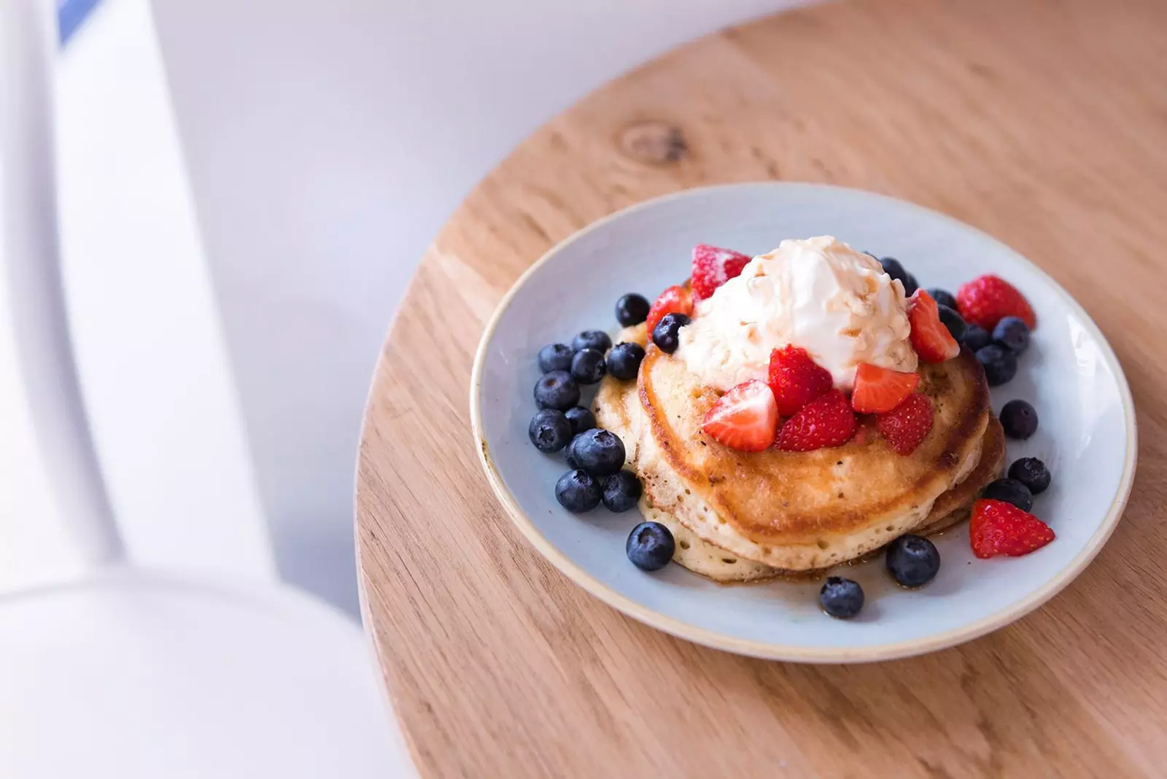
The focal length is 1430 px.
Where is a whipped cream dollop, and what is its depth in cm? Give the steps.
Location: (799, 315)
Edge pixels: (680, 334), (904, 301)
Apparent size = sqrt((904 - 680)^2 + (334 - 301)^2) = 226 px
Physical size: about 8.9 cm
Distance = focal length * physical size / apparent size = 1430 * 8.9 / 226 = 56.3 cm
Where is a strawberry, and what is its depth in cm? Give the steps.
Location: (1005, 529)
Edge pixels: (968, 524), (1055, 537)
Apparent size = sqrt((1055 - 968)^2 + (537 - 524)^2) = 88 px
Physical size: about 3.3 cm
Distance = focal length * physical size / apparent size = 1430 * 3.3 / 88 = 53.6 cm
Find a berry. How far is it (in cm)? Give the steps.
Location: (744, 418)
Edge pixels: (711, 438), (774, 400)
Apparent size = sqrt((774 - 711)^2 + (438 - 400)^2) = 74 px
Physical size: about 2.8 cm
Distance = focal length * physical size / apparent size = 1430 * 2.8 / 74 = 54.1 cm
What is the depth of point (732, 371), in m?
0.564
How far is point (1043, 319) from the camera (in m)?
0.616
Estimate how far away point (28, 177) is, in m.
0.520
